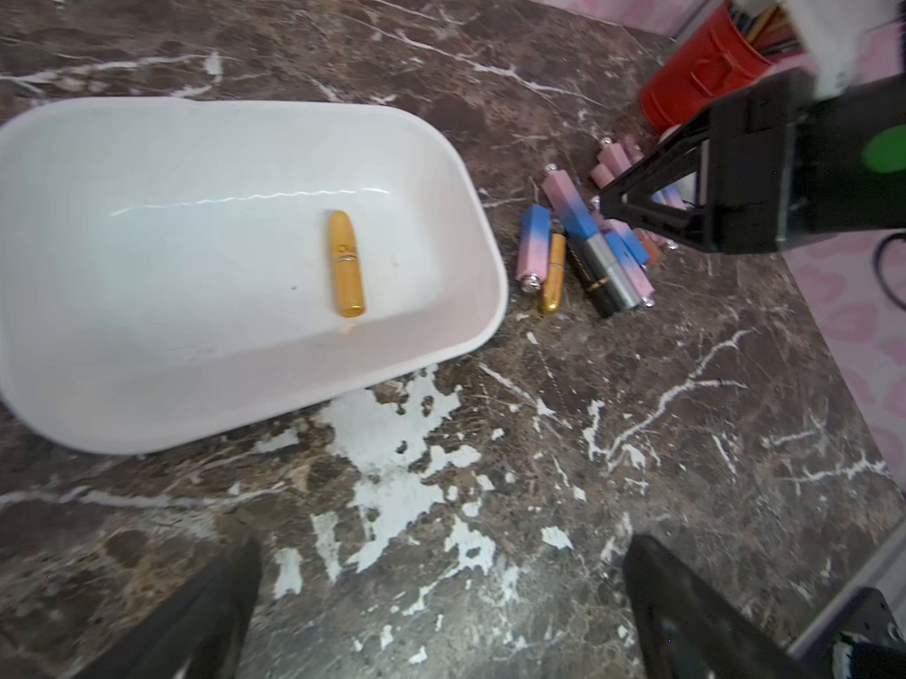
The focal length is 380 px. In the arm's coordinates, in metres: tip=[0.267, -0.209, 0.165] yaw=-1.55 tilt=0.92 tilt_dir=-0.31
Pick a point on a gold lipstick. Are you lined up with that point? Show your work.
Gold lipstick: pixel (346, 264)
Where the gripper would land if lowered straight down: (344, 521)
Offset right in the picture: about -0.017 m
Offset up in the picture: about 0.150 m
Picture right, in the arm's axes = (cos(yaw), sin(yaw)) = (cos(-1.55), sin(-1.55)) = (0.021, -1.000)
Picture up, in the arm's axes = (-sin(yaw), cos(yaw)) = (1.000, 0.021)
Move = offset right * picture right + offset up * picture up = -0.017 * (0.021, -1.000) + 0.150 * (1.000, 0.021) = (0.150, 0.020) m
Goal = tip + move = (0.267, -0.209) + (0.150, 0.020) = (0.417, -0.189) m
Length of the move = sqrt(0.150^2 + 0.020^2) = 0.151 m
Lined up (within 0.02 m)? 0.151 >= 0.02, so no
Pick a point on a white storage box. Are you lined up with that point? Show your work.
White storage box: pixel (485, 247)
Where the gripper would land if lowered straight down: (344, 521)
Offset right in the picture: about 0.068 m
Offset up in the picture: about 0.160 m
Picture right, in the arm's axes = (cos(yaw), sin(yaw)) = (cos(-1.55), sin(-1.55)) = (0.021, -1.000)
Picture up, in the arm's axes = (-sin(yaw), cos(yaw)) = (1.000, 0.021)
Move = offset right * picture right + offset up * picture up = 0.068 * (0.021, -1.000) + 0.160 * (1.000, 0.021) = (0.161, -0.065) m
Goal = tip + move = (0.267, -0.209) + (0.161, -0.065) = (0.428, -0.274) m
Length of the move = sqrt(0.161^2 + (-0.065)^2) = 0.174 m
Lined up (within 0.02 m)? 0.174 >= 0.02, so no
